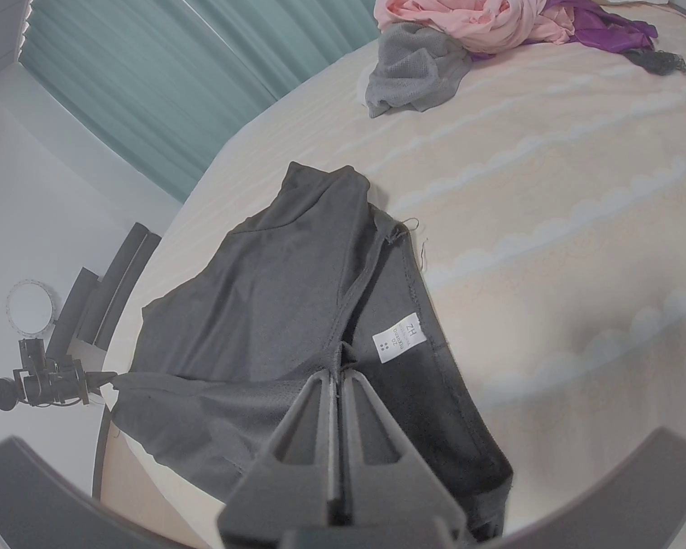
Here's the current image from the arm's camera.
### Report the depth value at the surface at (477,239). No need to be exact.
Roughly 0.15m.

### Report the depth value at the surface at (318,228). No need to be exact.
Roughly 0.23m.

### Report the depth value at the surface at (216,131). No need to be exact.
Roughly 1.45m.

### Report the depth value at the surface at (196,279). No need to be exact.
Roughly 0.34m.

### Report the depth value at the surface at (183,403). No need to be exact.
Roughly 0.21m.

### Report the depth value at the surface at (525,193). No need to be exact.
Roughly 0.14m.

